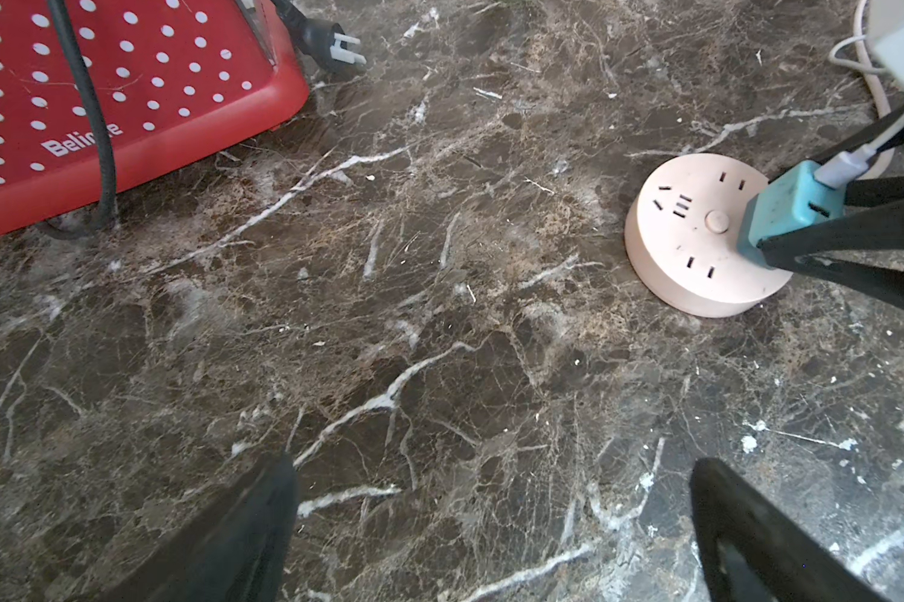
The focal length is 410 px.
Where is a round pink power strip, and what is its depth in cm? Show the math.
Location: (685, 215)
Opposite edges: (681, 156), (723, 316)
Apparent span = sqrt((723 - 681)^2 + (316 - 156)^2) = 165 px
Real span: about 10.3 cm
Distance from the camera = focal length * real span / apparent span = 410 * 10.3 / 165 = 25.6 cm
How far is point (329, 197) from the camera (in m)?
0.31
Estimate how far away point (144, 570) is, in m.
0.06
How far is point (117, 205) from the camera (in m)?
0.31
